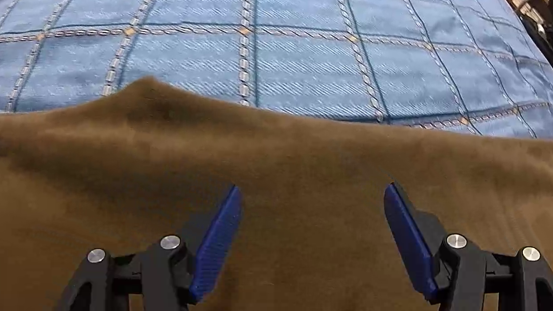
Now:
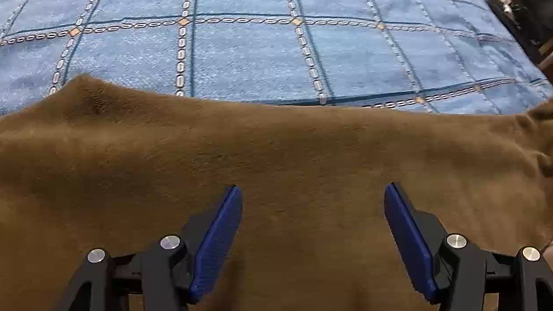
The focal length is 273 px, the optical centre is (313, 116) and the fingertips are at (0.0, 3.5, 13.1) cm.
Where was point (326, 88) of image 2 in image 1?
[382, 106]
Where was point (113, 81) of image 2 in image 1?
[176, 85]
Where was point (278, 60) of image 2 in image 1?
[337, 76]
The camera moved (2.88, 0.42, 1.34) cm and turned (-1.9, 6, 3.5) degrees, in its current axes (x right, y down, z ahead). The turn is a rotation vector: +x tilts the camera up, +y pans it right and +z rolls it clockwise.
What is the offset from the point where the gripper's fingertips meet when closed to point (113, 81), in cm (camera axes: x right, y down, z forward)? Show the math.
In image 1: (176, 85)
Lens distortion: too large to triangulate
Depth by eye ≈ 19.5 cm
Right of the camera ≈ -17.9 cm
Down from the camera ≈ -3.2 cm
Offset = (right, down, depth) - fingertips = (-17.9, -3.2, 19.5) - (0.0, 3.5, 13.1) = (-17.9, -6.7, 6.4) cm
Is that point where the fingertips would close? no
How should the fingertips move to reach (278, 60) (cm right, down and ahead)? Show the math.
In image 1: (337, 76)
Lens distortion: small
Corrected for the turn = (337, 76) rotated by (1.9, -6, -3.5) degrees = (306, 66)
Shift in x = 306 - 278 = 28 px
Pixels from centre = 306 - 313 = -7 px
Depth = (focal length · move right - pixels from centre · move ahead) / shift = (273 · 2.88 - (-7) · 1.34) / 28 = (786.24 - (-9.38)) / 28 = 795.62 / 28 = 28.4 cm
Right of the camera ≈ -3.7 cm
Down from the camera ≈ -6.0 cm
Offset = (right, down, depth) - fingertips = (-3.7, -6.0, 28.4) - (0.0, 3.5, 13.1) = (-3.7, -9.5, 15.3) cm
Is that point where the fingertips would close? no
